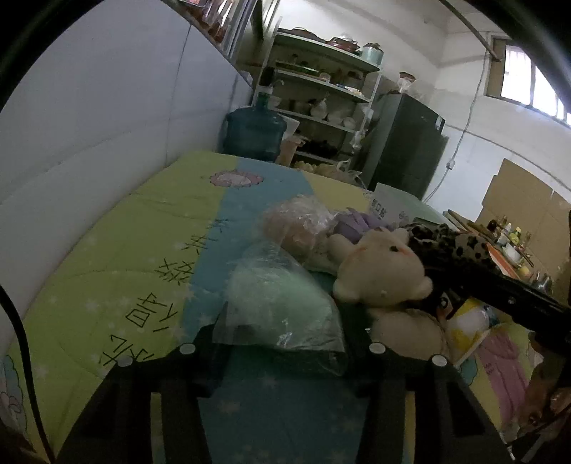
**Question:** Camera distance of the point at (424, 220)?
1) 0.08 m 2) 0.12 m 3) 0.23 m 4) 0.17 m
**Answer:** 4

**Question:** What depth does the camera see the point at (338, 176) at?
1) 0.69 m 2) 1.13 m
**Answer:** 2

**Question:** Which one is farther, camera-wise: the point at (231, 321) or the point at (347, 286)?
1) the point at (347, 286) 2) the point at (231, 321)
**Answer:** 1

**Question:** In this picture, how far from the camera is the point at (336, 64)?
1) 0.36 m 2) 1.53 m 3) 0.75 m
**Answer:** 2

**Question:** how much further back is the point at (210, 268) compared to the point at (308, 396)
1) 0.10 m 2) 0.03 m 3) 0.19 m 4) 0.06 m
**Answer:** 4

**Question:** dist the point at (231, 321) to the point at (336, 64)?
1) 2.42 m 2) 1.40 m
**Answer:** 1

